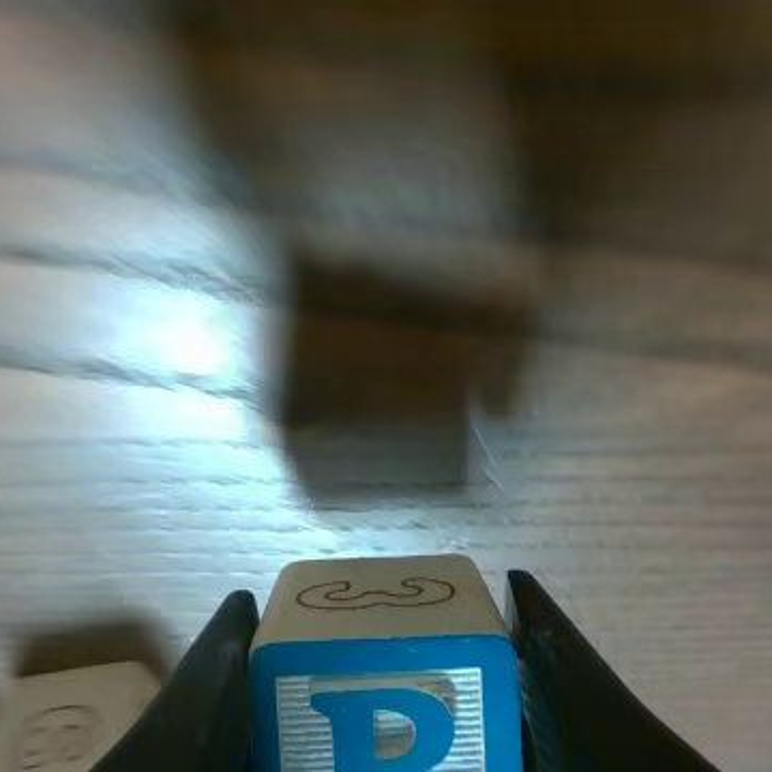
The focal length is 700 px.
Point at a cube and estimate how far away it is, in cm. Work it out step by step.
Pixel: (382, 652)
Edge pixels: (251, 663), (515, 663)
Span in the image = 515 - 251 = 264 px
Actual span ~ 2.7 cm
Distance from the camera = focal length * actual span / span in the image = 700 * 2.7 / 264 = 7.2 cm
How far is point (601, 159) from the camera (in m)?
0.082
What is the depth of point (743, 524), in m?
0.121
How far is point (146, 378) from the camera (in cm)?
9.9
